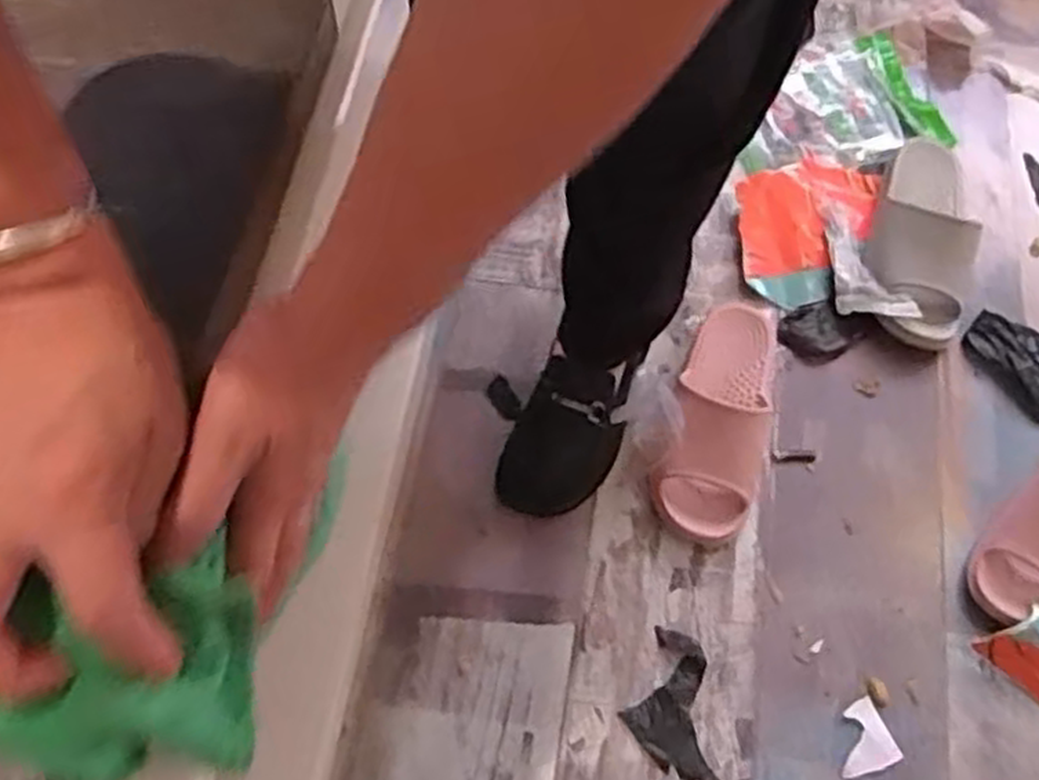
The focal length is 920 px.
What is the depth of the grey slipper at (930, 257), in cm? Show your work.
Opposite edges: (942, 145), (904, 343)
True size across the view ~ 21.6 cm
Apparent size = sqrt((942 - 904)**2 + (343 - 145)**2) = 202 px
Depth = focal length * true size / apparent size = 920 * 21.6 / 202 = 98.4 cm
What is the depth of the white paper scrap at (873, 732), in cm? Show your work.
Opposite edges: (869, 695), (869, 775)
True size across the view ~ 6.9 cm
Apparent size = 775 - 695 = 80 px
Depth = focal length * true size / apparent size = 920 * 6.9 / 80 = 79.3 cm
